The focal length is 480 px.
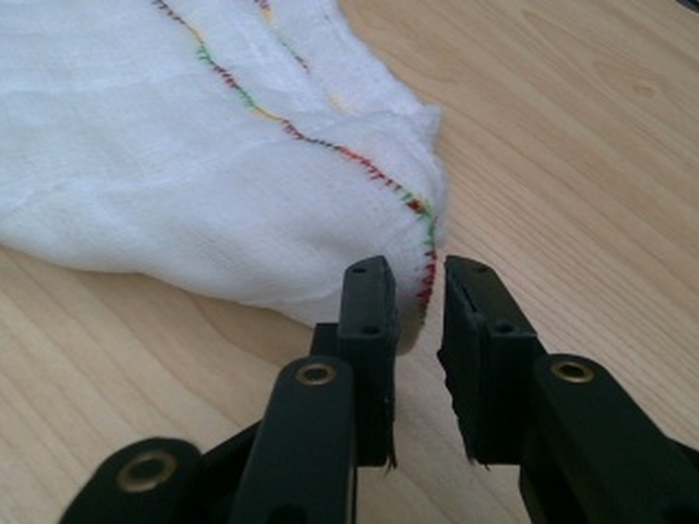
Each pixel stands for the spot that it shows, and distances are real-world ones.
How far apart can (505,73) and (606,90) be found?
44 millimetres

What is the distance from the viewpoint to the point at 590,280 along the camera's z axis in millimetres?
149

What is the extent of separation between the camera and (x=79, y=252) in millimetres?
102

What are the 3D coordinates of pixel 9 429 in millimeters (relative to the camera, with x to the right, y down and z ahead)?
(-79, 39, 115)

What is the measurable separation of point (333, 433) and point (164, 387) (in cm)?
8.2

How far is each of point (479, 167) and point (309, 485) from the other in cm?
13.9

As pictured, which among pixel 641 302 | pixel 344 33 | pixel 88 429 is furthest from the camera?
pixel 344 33

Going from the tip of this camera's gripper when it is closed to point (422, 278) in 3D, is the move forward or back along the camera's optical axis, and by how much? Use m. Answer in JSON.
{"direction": "back", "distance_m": 0.019}

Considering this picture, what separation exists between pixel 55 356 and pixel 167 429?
3.4cm

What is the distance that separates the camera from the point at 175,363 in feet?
0.412

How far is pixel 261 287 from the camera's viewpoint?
0.096 m

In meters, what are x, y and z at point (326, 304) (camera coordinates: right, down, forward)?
(-0.004, 0.009, 0.096)

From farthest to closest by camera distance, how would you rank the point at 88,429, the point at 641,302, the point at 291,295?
the point at 641,302 > the point at 88,429 > the point at 291,295

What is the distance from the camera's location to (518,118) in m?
0.177

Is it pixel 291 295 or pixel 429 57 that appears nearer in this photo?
pixel 291 295

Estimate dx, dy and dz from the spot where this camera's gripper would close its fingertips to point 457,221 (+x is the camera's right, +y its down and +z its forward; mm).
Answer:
(20, -20, 42)

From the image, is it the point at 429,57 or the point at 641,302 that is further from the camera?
the point at 429,57

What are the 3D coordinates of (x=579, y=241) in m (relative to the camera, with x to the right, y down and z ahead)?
(0.078, -0.007, 0.156)

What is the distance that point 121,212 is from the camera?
99 millimetres

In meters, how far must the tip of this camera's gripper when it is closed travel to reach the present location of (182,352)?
0.063

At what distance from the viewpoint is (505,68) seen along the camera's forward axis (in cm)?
18.9

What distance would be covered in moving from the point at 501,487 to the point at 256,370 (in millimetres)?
71

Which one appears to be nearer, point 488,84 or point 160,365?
point 160,365

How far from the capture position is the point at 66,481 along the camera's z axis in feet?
0.366

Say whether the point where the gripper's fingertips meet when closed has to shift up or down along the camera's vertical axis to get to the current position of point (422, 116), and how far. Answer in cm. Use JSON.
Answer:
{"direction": "up", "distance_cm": 5.7}

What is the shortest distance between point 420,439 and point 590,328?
6.4 cm

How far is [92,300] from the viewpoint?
13.1 cm
